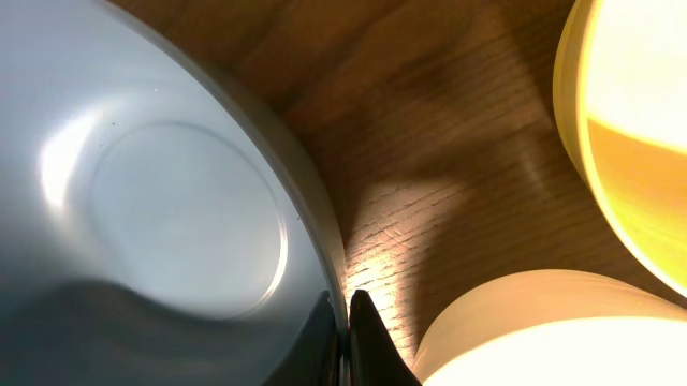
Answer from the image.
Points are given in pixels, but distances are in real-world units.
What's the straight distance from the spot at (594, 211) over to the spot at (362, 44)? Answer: 3.9 inches.
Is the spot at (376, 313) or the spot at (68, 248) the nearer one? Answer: The spot at (376, 313).
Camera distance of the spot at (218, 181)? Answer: 5.4 inches.
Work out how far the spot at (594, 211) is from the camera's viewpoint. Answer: 4.7 inches.
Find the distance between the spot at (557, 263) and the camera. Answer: 4.9 inches.
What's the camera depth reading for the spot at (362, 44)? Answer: 4.6 inches.
